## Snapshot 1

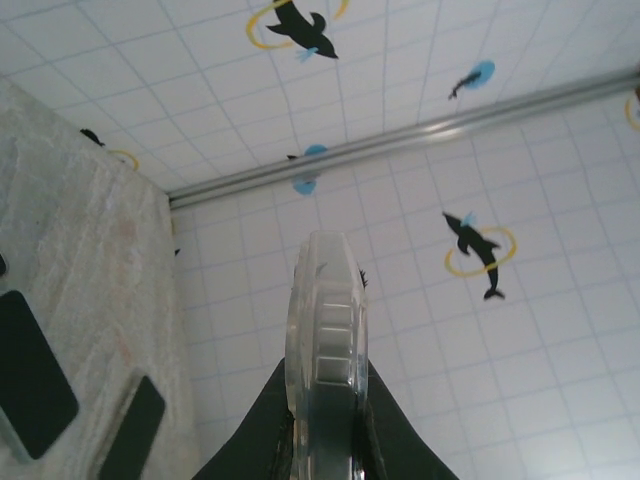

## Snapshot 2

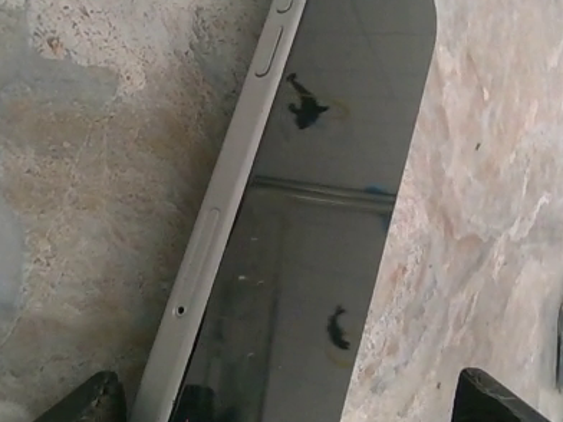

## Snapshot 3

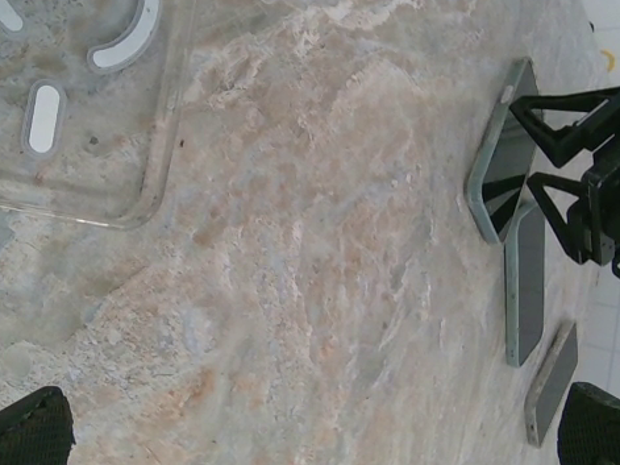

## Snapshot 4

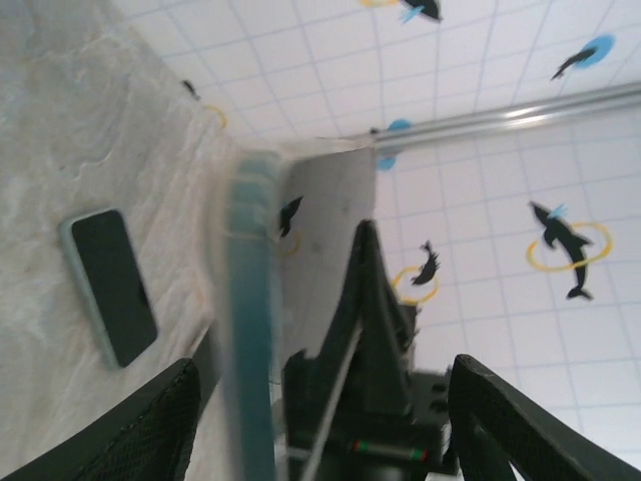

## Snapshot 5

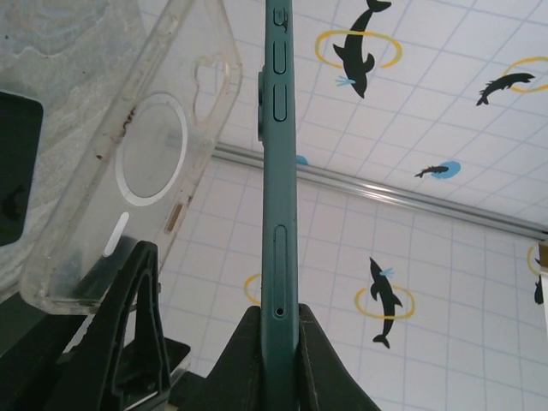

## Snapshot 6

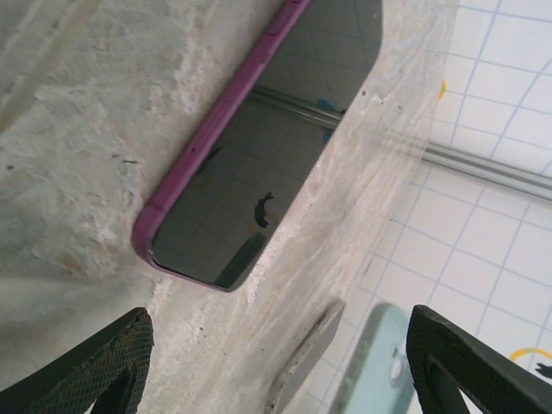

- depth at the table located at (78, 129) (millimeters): 71
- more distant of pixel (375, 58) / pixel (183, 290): pixel (375, 58)
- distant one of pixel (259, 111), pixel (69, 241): pixel (259, 111)
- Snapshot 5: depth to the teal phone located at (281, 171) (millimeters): 80
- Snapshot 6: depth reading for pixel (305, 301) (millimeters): 297
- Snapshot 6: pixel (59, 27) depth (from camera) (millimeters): 61
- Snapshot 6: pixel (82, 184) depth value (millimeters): 77
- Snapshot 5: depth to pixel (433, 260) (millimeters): 783
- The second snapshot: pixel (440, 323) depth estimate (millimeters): 222
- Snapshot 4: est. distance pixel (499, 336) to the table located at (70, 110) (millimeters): 680
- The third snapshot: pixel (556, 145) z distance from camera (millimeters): 334
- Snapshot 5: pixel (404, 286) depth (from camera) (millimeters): 750
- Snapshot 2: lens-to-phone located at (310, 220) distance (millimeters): 123
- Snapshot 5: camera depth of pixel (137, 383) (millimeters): 155
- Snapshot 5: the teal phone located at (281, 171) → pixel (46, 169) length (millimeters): 396
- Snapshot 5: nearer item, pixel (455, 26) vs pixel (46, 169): pixel (46, 169)
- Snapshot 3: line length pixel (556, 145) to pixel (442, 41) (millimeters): 100
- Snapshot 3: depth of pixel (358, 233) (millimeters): 276
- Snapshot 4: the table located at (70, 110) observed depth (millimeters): 360
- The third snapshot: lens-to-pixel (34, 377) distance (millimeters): 154
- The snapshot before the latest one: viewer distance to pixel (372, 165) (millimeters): 755
